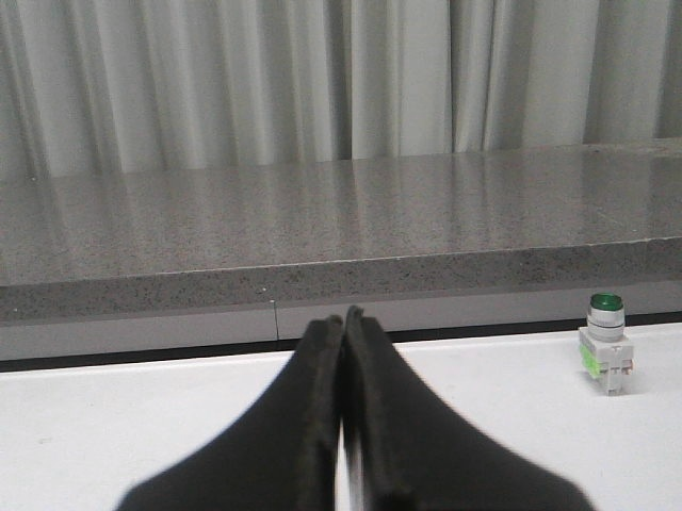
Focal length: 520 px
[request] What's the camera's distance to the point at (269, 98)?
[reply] 110.1 cm
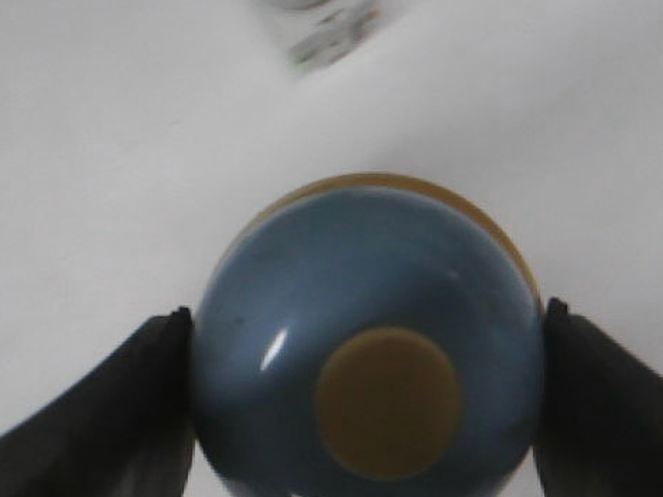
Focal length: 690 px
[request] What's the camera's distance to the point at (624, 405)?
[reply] 8.6 cm
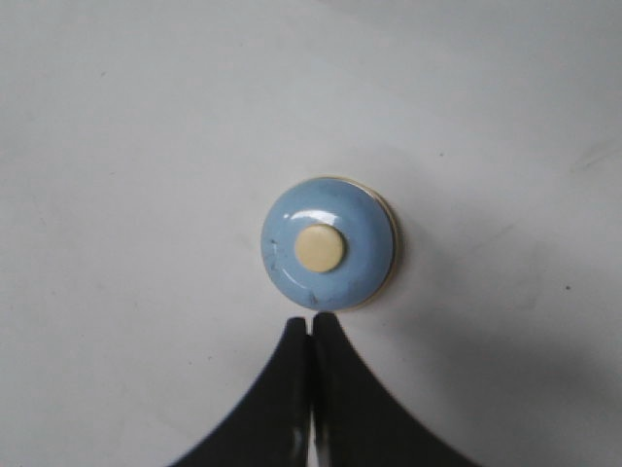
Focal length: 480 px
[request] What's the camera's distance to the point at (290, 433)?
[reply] 6.8 cm
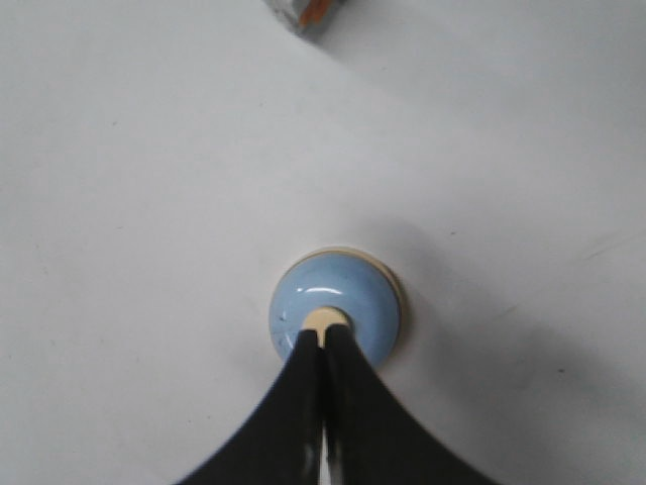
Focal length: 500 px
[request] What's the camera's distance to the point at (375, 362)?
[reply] 21.4 cm
